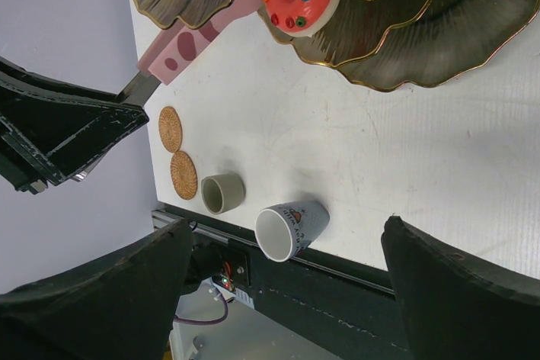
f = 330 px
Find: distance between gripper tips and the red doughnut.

about 17 centimetres

